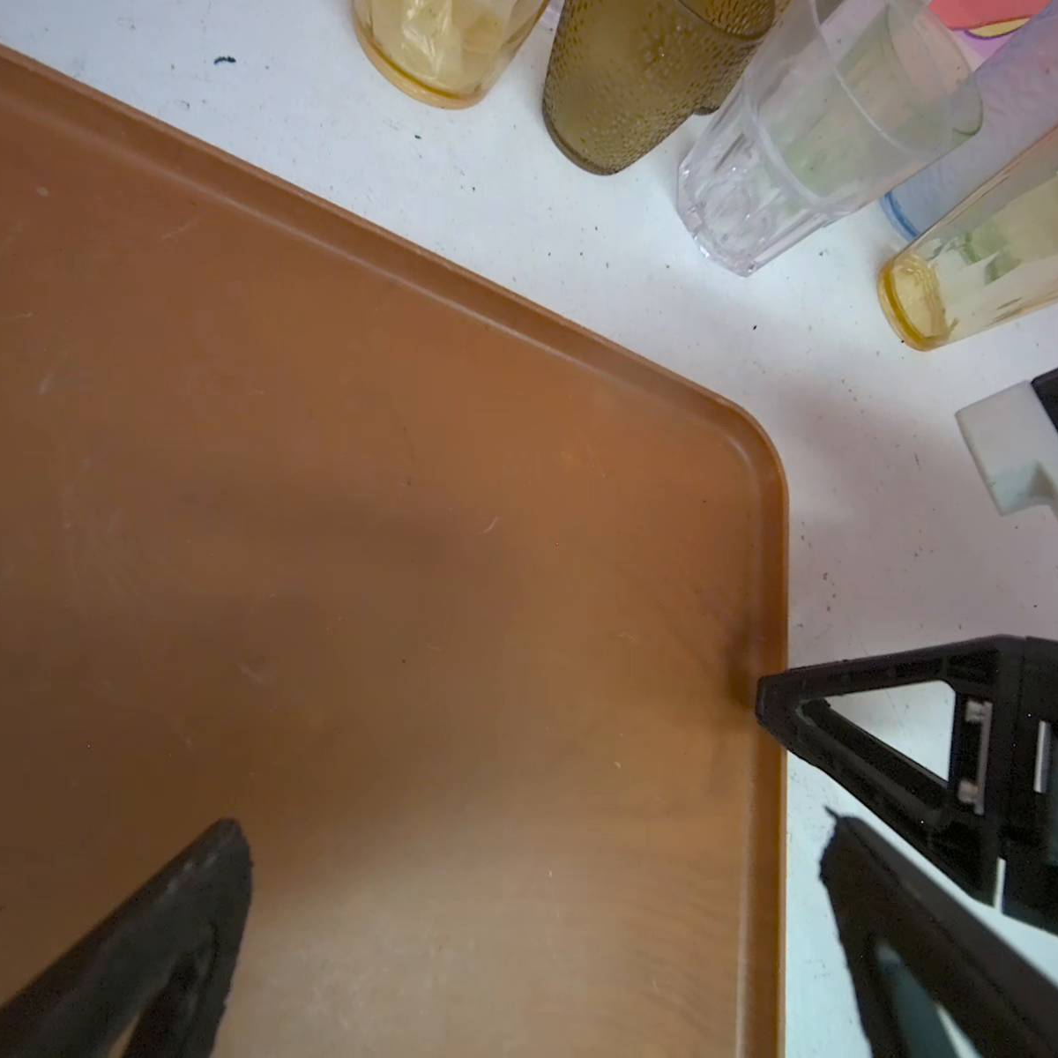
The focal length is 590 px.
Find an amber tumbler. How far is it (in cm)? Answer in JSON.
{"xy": [645, 63], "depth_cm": 21.6}
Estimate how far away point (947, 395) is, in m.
0.367
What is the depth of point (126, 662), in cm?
15.2
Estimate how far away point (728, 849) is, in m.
0.219
